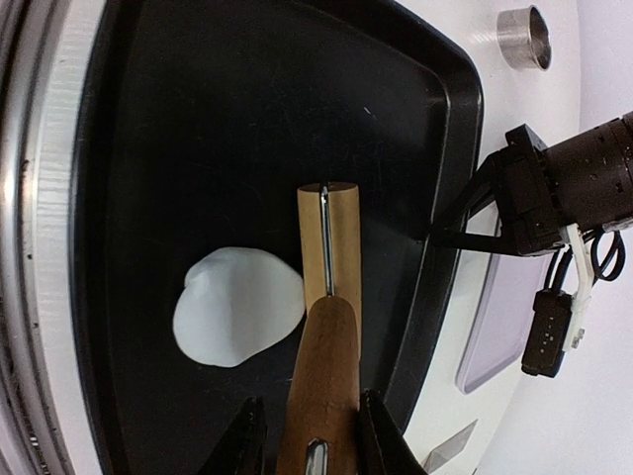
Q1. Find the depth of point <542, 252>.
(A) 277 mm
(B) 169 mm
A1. B

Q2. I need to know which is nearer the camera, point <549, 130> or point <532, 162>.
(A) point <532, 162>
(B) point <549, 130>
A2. A

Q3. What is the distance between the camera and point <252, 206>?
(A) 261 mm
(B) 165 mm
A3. B

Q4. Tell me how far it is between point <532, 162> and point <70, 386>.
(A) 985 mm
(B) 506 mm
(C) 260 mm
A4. C

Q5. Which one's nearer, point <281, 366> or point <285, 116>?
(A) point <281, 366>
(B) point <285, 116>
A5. B

